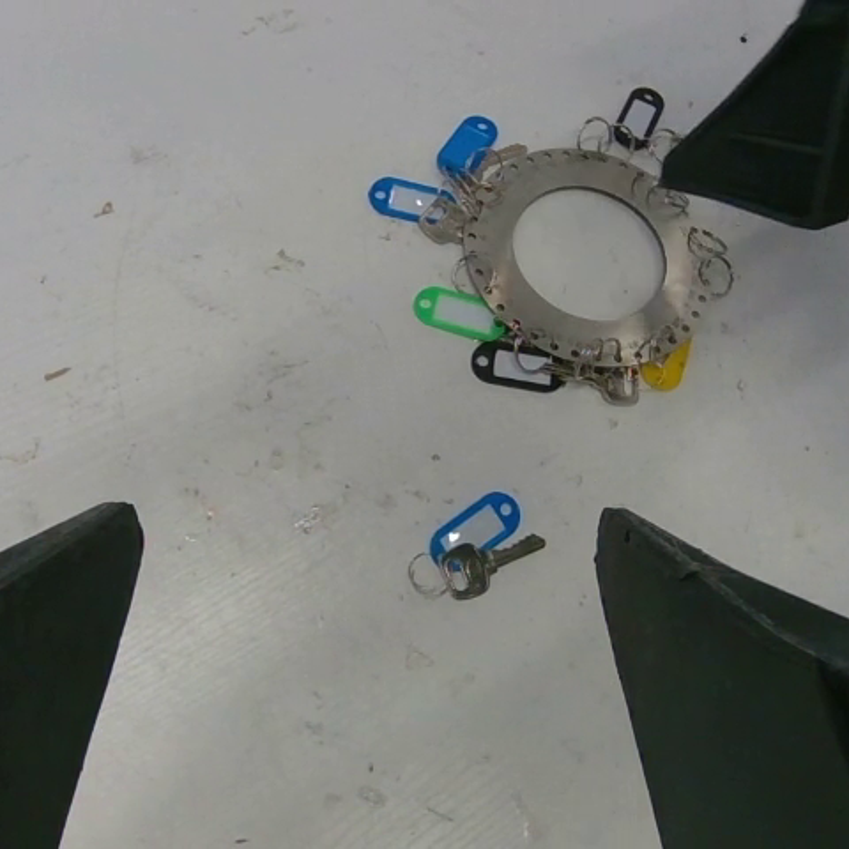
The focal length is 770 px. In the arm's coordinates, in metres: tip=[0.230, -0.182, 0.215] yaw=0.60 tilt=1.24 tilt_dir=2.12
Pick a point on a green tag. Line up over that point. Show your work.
Green tag: pixel (450, 310)
Spot straight below the gripper: (319, 627)
Offset right in the image ≈ 0.060 m
Offset up in the image ≈ 0.161 m
Image right, in the arm's axes = (cos(yaw), sin(yaw)) = (cos(0.60), sin(0.60)) = (0.825, 0.565)
Image up, in the arm's axes = (-sin(yaw), cos(yaw)) = (-0.565, 0.825)
Move = offset right × image right + offset up × image up = 0.060 × (0.825, 0.565) + 0.161 × (-0.565, 0.825) = (-0.041, 0.167) m
Target = tip + move = (0.230, -0.182) + (-0.041, 0.167) = (0.189, -0.015) m
Distance to move = √((-0.041)² + 0.167²) = 0.172 m
Lined up already (within 0.02 m)? 0.172 ≥ 0.02, so no
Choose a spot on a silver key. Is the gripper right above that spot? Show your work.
Silver key: pixel (476, 565)
Spot straight below the gripper: (319, 627)
Offset right in the image ≈ 0.071 m
Offset up in the image ≈ 0.029 m
Image right, in the arm's axes = (cos(yaw), sin(yaw)) = (cos(0.60), sin(0.60)) = (0.825, 0.565)
Image up, in the arm's axes = (-sin(yaw), cos(yaw)) = (-0.565, 0.825)
Move = offset right × image right + offset up × image up = 0.071 × (0.825, 0.565) + 0.029 × (-0.565, 0.825) = (0.042, 0.064) m
Target = tip + move = (0.230, -0.182) + (0.042, 0.064) = (0.272, -0.118) m
Distance to move = √(0.042² + 0.064²) = 0.077 m
Lined up (within 0.02 m)? 0.077 ≥ 0.02, so no
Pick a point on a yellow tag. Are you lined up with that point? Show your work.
Yellow tag: pixel (658, 375)
Spot straight below the gripper: (319, 627)
Offset right in the image ≈ 0.170 m
Offset up in the image ≈ 0.131 m
Image right, in the arm's axes = (cos(yaw), sin(yaw)) = (cos(0.60), sin(0.60)) = (0.825, 0.565)
Image up, in the arm's axes = (-sin(yaw), cos(yaw)) = (-0.565, 0.825)
Move = offset right × image right + offset up × image up = 0.170 × (0.825, 0.565) + 0.131 × (-0.565, 0.825) = (0.066, 0.204) m
Target = tip + move = (0.230, -0.182) + (0.066, 0.204) = (0.296, 0.022) m
Distance to move = √(0.066² + 0.204²) = 0.214 m
Lined up (within 0.02 m)? 0.214 ≥ 0.02, so no
